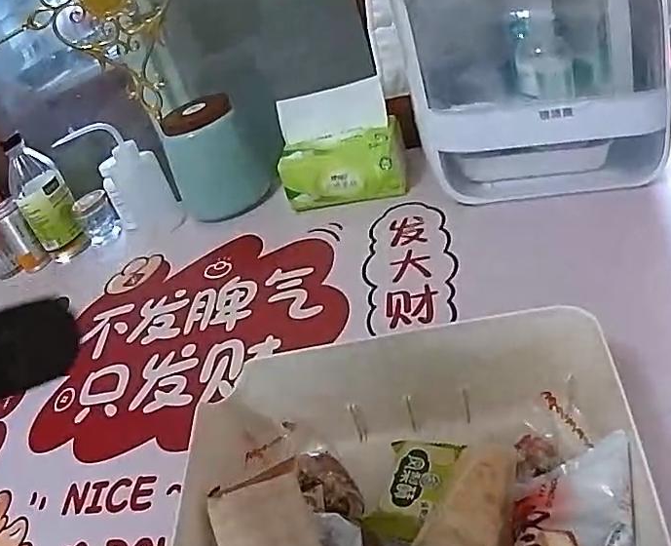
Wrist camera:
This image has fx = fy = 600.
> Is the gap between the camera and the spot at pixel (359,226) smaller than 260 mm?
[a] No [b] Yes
a
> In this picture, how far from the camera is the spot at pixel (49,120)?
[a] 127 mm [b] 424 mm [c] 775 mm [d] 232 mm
c
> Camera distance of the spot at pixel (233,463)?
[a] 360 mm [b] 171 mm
a
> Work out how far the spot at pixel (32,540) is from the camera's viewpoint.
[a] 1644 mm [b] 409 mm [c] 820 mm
b
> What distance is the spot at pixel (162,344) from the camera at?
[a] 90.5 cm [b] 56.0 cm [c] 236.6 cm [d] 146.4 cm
b
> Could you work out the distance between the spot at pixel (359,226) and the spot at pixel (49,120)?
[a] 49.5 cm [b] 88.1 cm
a
